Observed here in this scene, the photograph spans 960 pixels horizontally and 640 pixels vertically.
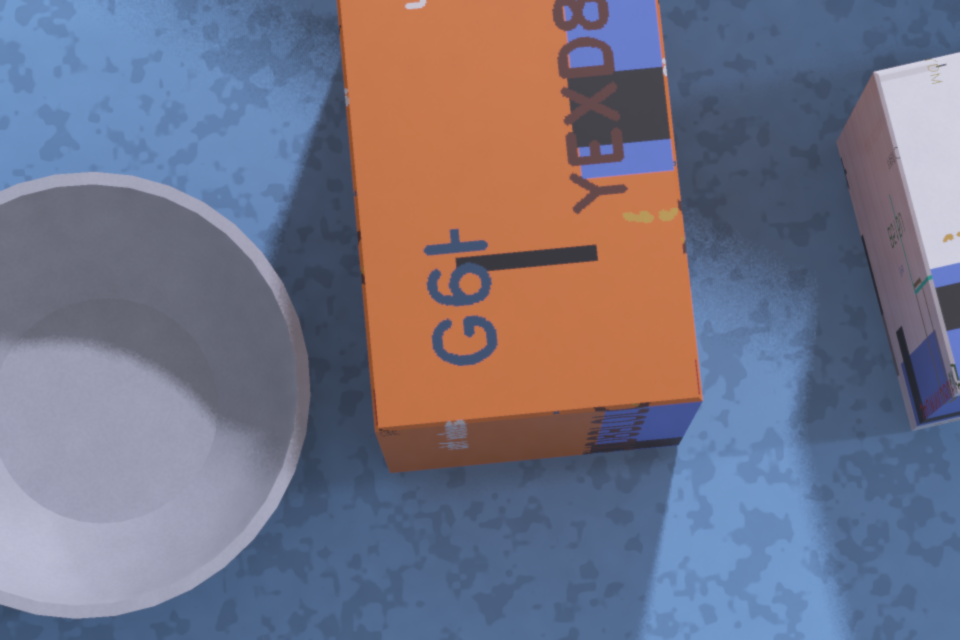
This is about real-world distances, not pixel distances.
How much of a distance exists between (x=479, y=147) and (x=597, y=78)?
0.030 m

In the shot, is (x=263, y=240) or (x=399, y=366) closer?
(x=399, y=366)

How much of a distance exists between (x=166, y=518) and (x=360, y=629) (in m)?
0.054

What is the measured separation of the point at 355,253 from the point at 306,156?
2.7cm

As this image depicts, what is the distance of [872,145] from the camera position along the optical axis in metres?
0.611

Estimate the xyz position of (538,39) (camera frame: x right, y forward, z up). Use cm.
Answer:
(1.3, 58.0, 6.1)

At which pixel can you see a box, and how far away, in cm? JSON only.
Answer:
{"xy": [518, 229], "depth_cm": 57.2}

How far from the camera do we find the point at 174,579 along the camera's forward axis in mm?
613

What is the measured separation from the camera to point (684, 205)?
65.5cm

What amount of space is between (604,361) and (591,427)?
30 mm

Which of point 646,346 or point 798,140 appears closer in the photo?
point 646,346

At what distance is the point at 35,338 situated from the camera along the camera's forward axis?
2.120 ft

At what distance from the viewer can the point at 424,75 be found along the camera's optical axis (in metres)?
0.578

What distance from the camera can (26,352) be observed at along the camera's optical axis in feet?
2.118

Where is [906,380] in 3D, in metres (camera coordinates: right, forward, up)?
(0.102, 0.636, -0.015)

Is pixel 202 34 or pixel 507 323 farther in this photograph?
pixel 202 34

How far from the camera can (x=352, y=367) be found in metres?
0.649

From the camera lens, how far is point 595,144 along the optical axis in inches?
22.66
